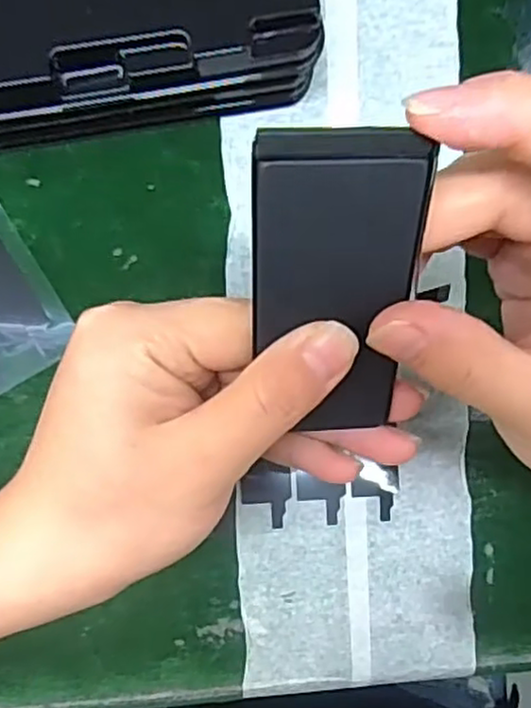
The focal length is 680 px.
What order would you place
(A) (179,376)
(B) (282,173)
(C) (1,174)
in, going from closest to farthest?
(B) (282,173)
(A) (179,376)
(C) (1,174)

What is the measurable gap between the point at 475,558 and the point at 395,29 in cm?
19.9

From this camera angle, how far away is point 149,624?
0.240m

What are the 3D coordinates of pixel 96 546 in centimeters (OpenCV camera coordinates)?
(-4.4, 5.1, 17.1)

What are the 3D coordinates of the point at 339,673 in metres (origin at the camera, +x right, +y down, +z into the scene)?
(0.029, 0.125, 0.245)

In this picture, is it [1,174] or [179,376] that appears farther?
[1,174]

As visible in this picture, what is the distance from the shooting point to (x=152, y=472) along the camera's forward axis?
0.166 m

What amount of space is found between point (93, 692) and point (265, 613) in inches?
2.78

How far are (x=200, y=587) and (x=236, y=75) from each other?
174 millimetres

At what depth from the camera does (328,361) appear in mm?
171

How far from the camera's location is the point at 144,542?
171 millimetres

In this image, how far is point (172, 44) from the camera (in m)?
0.238

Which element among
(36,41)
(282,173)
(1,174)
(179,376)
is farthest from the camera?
(1,174)

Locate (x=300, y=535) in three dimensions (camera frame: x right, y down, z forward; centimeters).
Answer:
(1.3, 7.1, 25.1)

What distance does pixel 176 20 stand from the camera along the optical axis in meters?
0.235

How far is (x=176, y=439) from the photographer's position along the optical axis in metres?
0.166

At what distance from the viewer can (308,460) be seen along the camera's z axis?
0.655ft

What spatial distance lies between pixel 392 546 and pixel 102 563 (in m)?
0.125

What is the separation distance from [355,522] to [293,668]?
62 millimetres

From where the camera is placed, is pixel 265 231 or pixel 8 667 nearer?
pixel 265 231

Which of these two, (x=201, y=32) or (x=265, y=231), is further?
(x=201, y=32)

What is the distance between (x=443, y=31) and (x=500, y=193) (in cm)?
13.8

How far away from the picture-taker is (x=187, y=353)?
0.570ft
